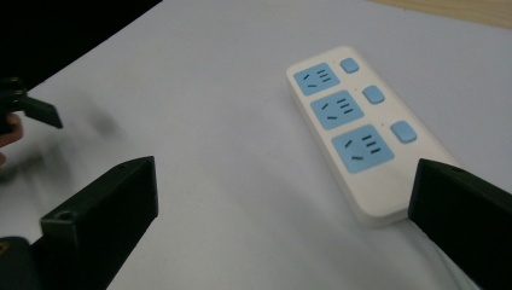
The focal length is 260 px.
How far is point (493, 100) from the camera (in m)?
0.216
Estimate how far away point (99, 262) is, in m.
0.064
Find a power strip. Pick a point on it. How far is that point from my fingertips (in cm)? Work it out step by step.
Where the fingertips would meet: at (276, 160), depth ~ 11.2 cm
Power strip: at (373, 138), depth ~ 19.3 cm
Ahead = object depth - fingertip depth = 19.3 - 11.2 = 8.1 cm
Right of the fingertips ~ 7.8 cm
Down from the fingertips ~ -1.1 cm
Straight-line distance = sqrt(ahead**2 + right**2 + down**2) = sqrt(8.1**2 + 7.8**2 + (-1.1)**2) = 11.3 cm
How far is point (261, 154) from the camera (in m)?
0.246
